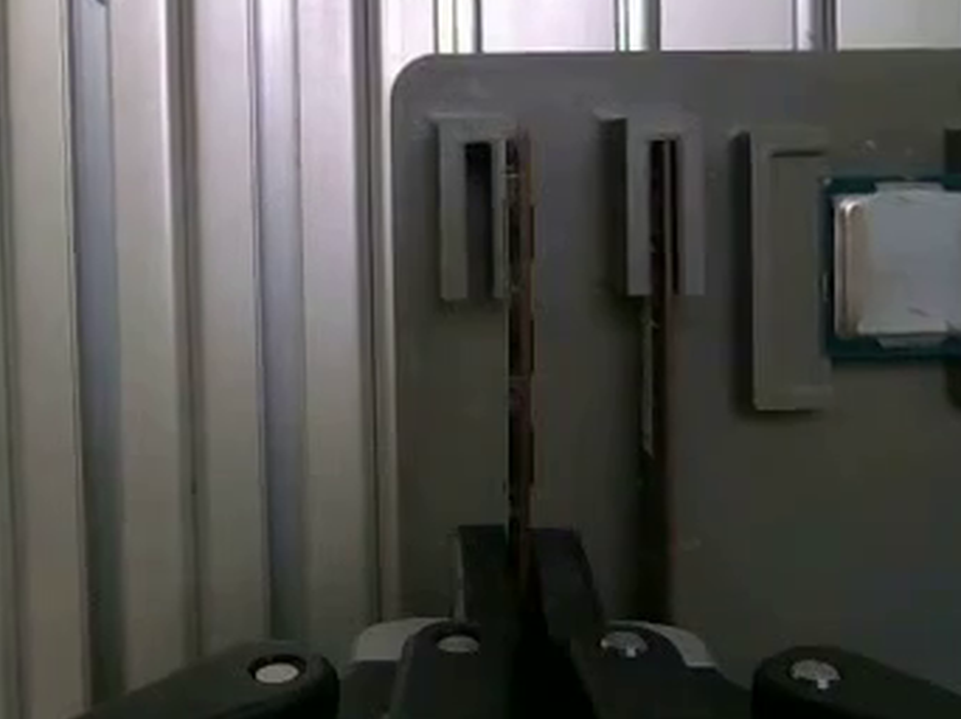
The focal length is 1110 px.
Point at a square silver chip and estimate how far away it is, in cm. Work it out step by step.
Pixel: (914, 256)
Endpoints: (911, 181), (911, 346)
Span in pixels = 346 - 181 = 165 px
Physical span ≈ 3.4 cm
Distance = focal length · physical span / span in pixels = 1110 · 3.4 / 165 = 22.9 cm
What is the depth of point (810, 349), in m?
0.227
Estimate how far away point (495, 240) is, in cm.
22.3
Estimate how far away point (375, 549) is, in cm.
24.0
